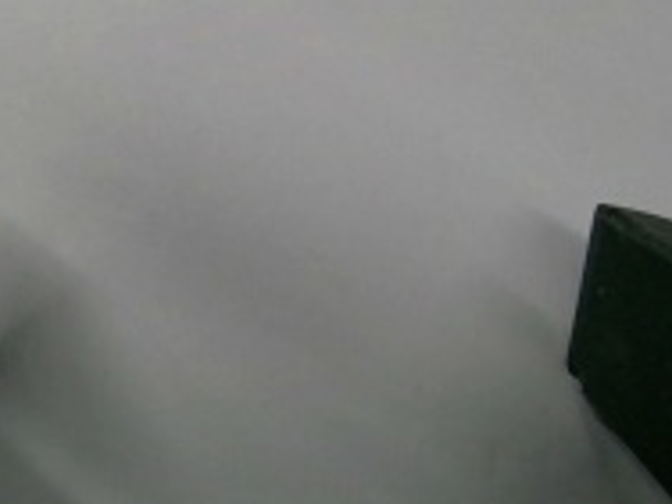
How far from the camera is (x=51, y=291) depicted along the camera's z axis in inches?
4.08

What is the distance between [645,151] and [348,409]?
6.3cm

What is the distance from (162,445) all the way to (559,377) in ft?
0.174

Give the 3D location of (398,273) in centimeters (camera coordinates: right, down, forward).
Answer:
(0.8, 0.3, 11.3)

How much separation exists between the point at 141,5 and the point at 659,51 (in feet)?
0.286

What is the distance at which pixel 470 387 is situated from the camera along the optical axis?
108mm

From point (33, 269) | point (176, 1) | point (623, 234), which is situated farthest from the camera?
point (176, 1)

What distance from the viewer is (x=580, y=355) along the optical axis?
0.359 feet

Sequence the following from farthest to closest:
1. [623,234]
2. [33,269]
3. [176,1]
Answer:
[176,1] > [33,269] > [623,234]

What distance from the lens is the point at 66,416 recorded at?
9.7cm

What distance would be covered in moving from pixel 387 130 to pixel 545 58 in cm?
3.1

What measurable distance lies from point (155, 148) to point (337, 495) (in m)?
0.055

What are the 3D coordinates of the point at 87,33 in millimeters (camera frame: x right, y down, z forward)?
(-41, -36, 122)

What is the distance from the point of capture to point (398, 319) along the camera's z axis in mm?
110

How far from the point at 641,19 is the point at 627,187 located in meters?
0.035

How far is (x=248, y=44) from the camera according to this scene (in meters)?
0.126

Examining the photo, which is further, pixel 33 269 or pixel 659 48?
pixel 659 48

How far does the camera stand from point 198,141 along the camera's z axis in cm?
11.7

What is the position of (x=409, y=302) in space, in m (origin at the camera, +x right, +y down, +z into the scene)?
(0.010, 0.007, 0.112)

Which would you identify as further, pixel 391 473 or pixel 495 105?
pixel 495 105

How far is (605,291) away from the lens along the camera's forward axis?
8.7 centimetres

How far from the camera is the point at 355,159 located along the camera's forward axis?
0.120 metres

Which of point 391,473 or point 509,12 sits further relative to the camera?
point 509,12
